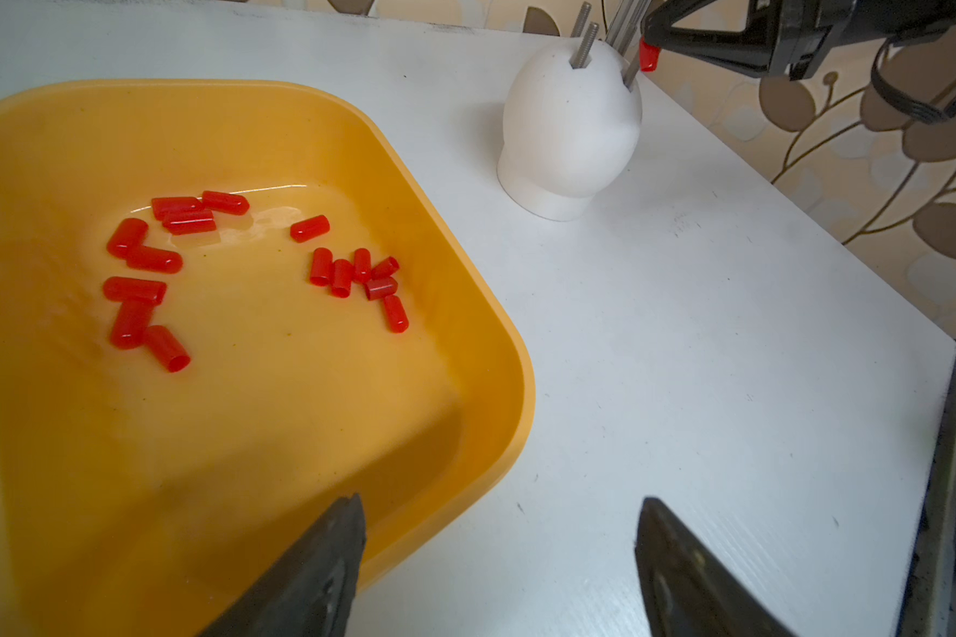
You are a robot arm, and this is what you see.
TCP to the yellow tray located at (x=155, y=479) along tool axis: 0.043 metres.
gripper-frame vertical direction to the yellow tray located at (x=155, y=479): Down.
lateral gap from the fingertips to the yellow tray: Left: 0.144 metres.
